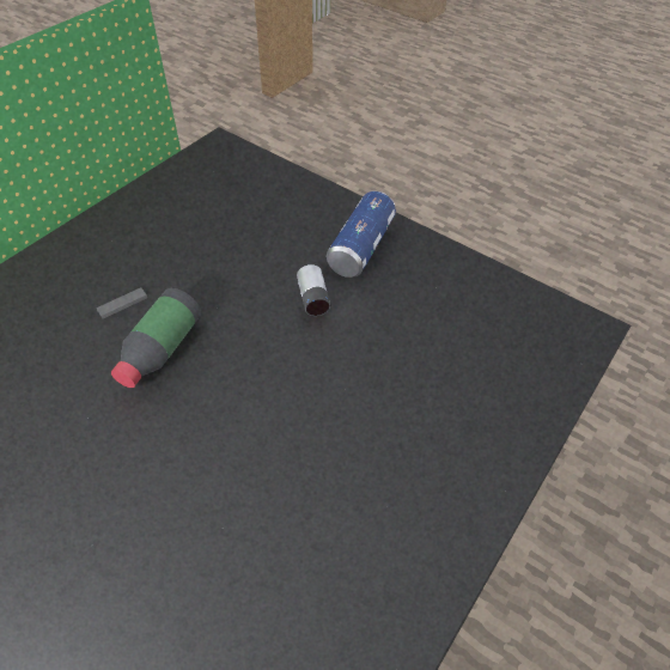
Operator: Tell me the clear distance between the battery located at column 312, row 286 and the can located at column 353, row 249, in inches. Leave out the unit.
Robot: 0.7
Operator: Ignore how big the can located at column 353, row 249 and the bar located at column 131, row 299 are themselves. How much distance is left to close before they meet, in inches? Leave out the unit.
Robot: 9.4
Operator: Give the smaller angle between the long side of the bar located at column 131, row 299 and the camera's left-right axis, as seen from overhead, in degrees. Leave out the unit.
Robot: 37
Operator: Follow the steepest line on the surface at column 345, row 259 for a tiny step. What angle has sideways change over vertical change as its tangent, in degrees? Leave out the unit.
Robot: 1
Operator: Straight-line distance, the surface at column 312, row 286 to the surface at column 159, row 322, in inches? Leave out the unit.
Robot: 7.5
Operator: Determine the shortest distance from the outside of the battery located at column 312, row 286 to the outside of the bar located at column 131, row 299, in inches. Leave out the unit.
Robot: 7.7
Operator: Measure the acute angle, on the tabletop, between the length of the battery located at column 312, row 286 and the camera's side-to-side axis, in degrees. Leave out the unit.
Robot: 78
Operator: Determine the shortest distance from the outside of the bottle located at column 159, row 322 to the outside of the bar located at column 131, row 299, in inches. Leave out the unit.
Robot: 1.6
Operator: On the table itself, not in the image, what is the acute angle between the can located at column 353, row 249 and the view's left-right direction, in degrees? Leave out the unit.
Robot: 66
